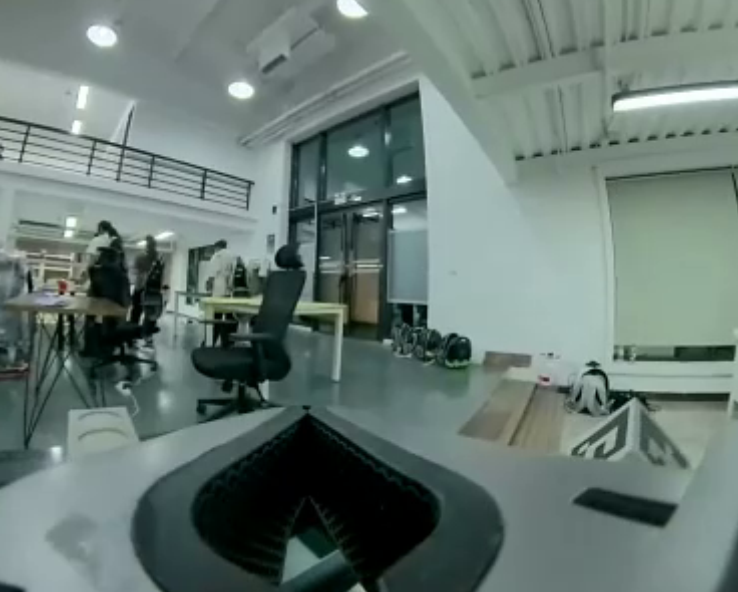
Work out which of pixel (213, 91) and pixel (476, 380) is closer to the camera.
[A] pixel (476, 380)
[B] pixel (213, 91)
Answer: [A] pixel (476, 380)
Note to self: check how much farther pixel (89, 41) is from the camera than pixel (77, 374).
[A] 65 cm
[B] 93 cm
Answer: [B] 93 cm
Determine whether pixel (424, 310) is located at a distance greater than 800 cm from the camera.
[A] No
[B] Yes
Answer: [A] No
So which is further, pixel (117, 267) or pixel (141, 29)?
[A] pixel (117, 267)
[B] pixel (141, 29)
Answer: [B] pixel (141, 29)
